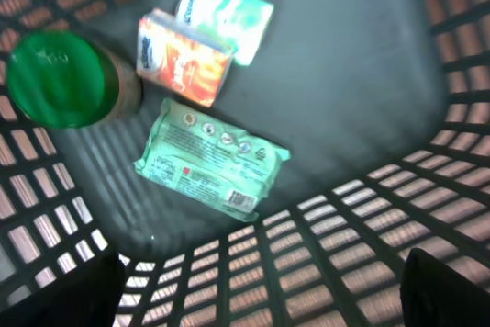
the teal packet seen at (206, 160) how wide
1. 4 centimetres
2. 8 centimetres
2. 8 centimetres

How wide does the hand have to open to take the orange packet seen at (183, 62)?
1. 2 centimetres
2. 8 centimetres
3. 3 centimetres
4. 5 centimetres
4. 5 centimetres

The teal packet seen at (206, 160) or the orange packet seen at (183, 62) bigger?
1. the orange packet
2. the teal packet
2. the teal packet

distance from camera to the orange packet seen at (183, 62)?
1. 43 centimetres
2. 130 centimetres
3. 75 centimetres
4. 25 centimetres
4. 25 centimetres

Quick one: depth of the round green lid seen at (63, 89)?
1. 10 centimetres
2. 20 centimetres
2. 20 centimetres

